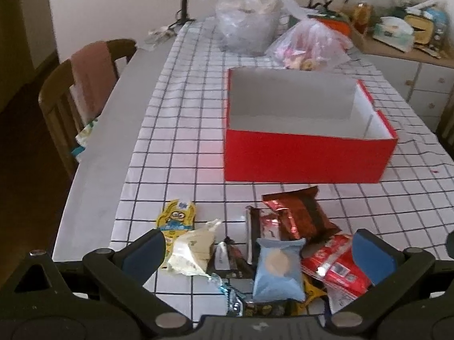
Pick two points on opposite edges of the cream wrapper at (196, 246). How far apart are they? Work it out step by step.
Physical span: about 4.7 cm
Opposite edges: (173, 241), (211, 250)
Apparent span = sqrt((211 - 173)^2 + (250 - 241)^2) = 39 px
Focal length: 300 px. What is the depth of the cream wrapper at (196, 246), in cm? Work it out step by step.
Depth = focal length * physical span / apparent span = 300 * 4.7 / 39 = 36.2 cm
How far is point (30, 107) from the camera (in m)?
1.95
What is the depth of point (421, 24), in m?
1.11
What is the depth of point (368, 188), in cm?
51.1
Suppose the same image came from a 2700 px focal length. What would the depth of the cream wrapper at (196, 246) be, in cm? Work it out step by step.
Depth = focal length * physical span / apparent span = 2700 * 4.7 / 39 = 325.4 cm
